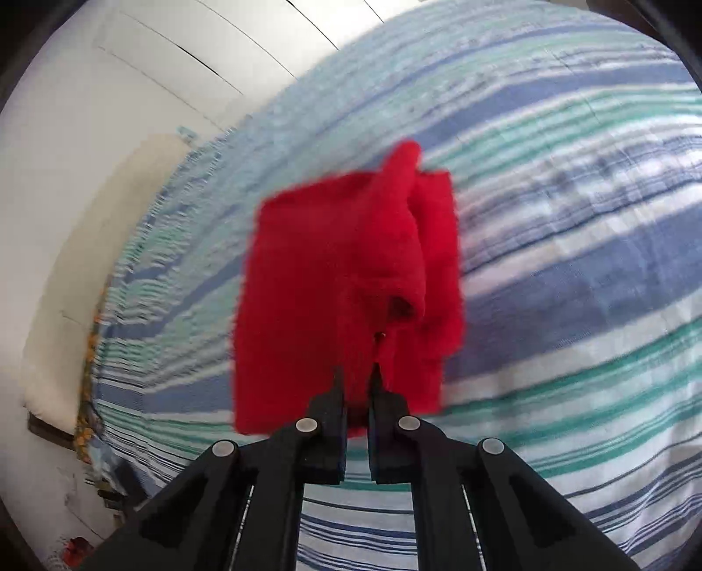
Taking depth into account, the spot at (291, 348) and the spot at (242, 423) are 0.08 m apart.
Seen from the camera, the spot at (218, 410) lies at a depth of 0.27 m.
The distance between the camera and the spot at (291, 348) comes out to 0.19 m.
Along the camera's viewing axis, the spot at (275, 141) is 0.59 m out.
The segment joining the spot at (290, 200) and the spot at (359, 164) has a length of 0.09 m.
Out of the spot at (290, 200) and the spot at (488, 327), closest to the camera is the spot at (488, 327).
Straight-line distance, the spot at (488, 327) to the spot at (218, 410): 0.30 m.
